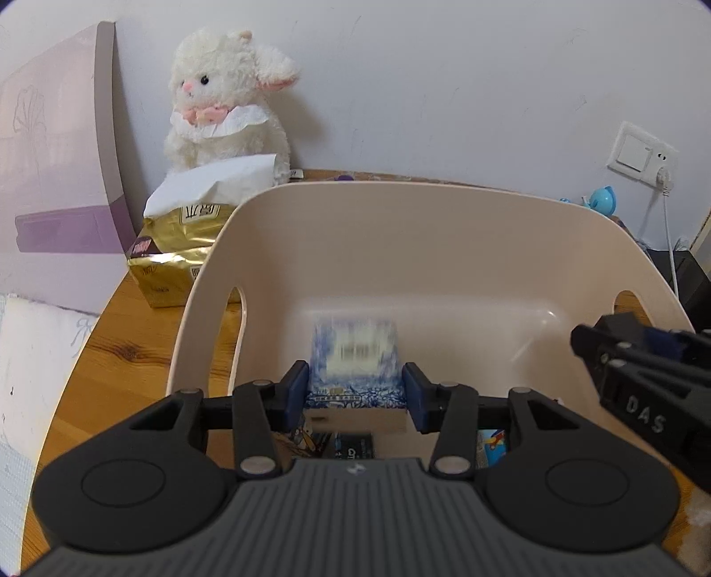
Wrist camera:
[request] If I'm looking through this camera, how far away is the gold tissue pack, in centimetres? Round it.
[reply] 25
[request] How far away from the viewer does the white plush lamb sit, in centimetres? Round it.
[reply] 30
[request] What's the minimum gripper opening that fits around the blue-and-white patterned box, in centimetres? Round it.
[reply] 4
